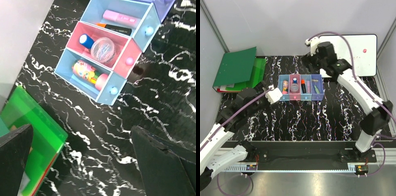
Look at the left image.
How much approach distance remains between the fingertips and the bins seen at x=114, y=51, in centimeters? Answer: 27.9 cm
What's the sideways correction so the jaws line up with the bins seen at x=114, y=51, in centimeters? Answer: right 7.2 cm
